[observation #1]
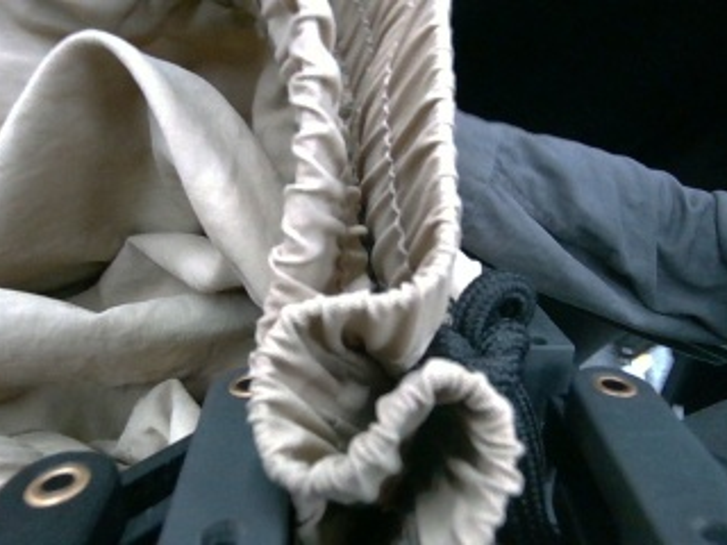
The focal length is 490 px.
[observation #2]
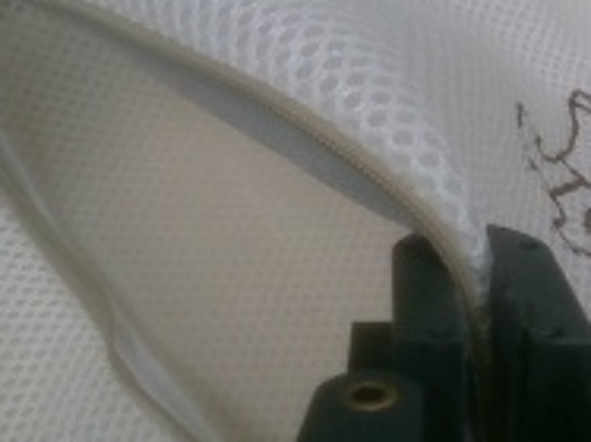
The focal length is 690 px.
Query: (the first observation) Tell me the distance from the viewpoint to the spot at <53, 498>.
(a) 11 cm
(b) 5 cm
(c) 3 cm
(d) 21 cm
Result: b
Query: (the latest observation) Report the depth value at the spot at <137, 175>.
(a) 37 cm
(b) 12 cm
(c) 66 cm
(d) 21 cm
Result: d
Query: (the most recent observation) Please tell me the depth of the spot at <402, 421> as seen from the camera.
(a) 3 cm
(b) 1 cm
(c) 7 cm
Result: c
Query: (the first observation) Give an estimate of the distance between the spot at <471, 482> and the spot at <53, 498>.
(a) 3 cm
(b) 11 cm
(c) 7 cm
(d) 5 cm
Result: d
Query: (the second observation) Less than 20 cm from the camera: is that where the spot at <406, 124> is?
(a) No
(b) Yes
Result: b
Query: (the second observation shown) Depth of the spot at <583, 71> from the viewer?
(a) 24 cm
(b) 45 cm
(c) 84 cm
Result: a
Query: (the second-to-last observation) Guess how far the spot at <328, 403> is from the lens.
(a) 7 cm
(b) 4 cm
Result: a
